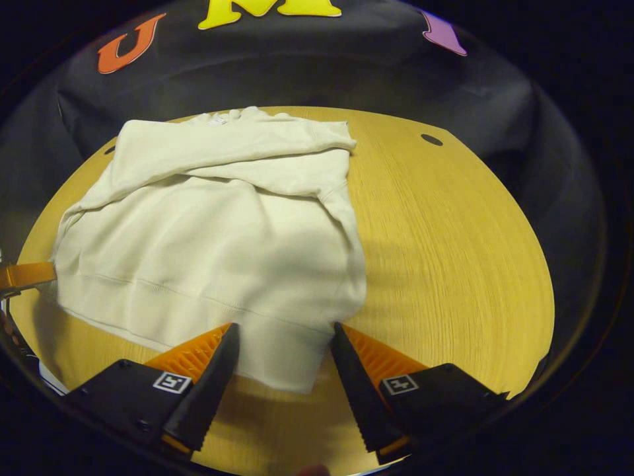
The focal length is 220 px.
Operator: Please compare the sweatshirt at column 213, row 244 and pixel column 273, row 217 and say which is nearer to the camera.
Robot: the sweatshirt at column 213, row 244
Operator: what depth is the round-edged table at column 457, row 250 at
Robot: about 203 millimeters
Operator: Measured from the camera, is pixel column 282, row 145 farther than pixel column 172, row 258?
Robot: yep
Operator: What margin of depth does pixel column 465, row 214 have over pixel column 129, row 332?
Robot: about 133 millimeters
